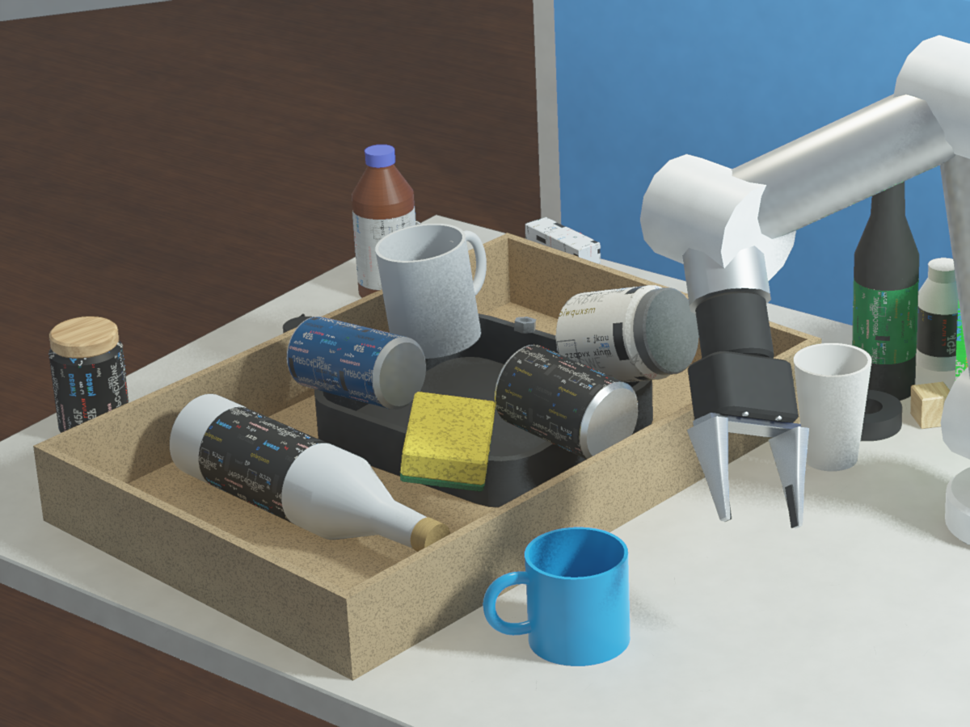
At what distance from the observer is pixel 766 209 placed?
2.00m

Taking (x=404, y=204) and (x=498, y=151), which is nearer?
(x=404, y=204)

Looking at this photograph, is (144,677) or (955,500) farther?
(144,677)

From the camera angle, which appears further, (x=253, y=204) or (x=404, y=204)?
(x=253, y=204)

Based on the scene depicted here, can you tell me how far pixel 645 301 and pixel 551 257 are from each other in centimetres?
29.6

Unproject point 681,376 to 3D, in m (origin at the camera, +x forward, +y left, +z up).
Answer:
(2.467, -0.189, -0.012)

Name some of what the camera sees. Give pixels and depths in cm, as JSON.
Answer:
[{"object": "can", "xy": [565, 401], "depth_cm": 220.2}, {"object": "bottle", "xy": [378, 212], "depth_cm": 261.1}]

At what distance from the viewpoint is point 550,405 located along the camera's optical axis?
2.21 m

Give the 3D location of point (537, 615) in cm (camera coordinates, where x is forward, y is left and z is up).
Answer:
(201.8, -4.1, -19.8)

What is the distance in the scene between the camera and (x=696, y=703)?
196.5 cm

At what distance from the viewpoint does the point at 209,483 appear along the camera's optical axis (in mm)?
2281

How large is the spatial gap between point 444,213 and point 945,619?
2.56m

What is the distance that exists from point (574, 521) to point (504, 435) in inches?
8.55

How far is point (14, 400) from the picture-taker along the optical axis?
12.933ft

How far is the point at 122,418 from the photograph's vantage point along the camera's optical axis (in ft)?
7.53

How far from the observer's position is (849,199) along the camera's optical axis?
2.00 metres

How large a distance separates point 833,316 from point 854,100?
26.2cm

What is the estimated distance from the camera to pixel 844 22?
2.72 m
